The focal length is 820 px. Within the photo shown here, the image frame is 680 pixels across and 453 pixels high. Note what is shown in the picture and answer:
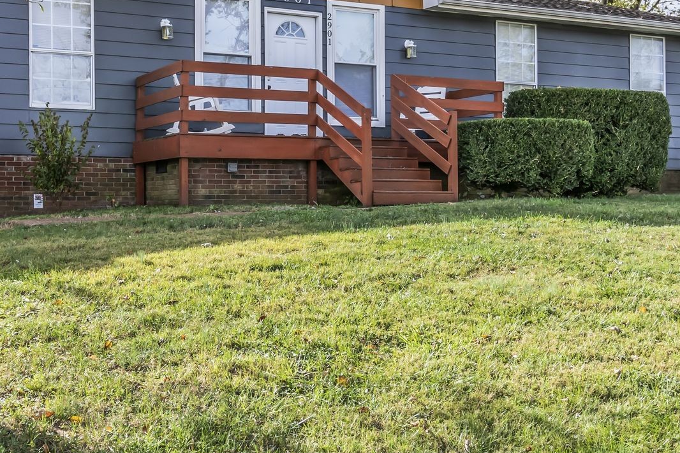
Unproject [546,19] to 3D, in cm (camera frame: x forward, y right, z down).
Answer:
(1520, 368, -375)

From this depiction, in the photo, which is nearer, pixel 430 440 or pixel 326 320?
pixel 430 440

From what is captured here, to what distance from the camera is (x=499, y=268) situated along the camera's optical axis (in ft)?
22.0

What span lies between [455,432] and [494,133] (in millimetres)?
8088

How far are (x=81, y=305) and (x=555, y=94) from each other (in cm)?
961

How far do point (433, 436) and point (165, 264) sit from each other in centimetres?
306

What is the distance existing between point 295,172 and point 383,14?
11.4ft

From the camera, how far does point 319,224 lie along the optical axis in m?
8.22

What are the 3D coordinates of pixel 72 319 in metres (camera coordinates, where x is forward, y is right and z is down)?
(5.20, -1.72, 0.60)

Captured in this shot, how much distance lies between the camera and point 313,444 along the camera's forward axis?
156 inches

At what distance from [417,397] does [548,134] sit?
8045 millimetres

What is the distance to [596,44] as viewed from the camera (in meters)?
16.1

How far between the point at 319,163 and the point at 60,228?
459 centimetres

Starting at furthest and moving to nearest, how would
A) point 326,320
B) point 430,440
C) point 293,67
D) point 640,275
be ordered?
1. point 293,67
2. point 640,275
3. point 326,320
4. point 430,440

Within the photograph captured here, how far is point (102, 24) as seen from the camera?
11.3 metres

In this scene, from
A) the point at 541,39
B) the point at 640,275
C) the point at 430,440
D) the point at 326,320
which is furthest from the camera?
the point at 541,39

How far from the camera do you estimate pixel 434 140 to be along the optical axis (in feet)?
43.6

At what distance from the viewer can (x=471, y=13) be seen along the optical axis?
14342mm

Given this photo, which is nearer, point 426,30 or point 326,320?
point 326,320

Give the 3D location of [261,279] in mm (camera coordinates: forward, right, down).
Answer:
(6143, -587, 391)

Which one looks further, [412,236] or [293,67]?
[293,67]

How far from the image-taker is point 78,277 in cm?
610

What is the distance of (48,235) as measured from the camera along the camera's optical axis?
798 centimetres
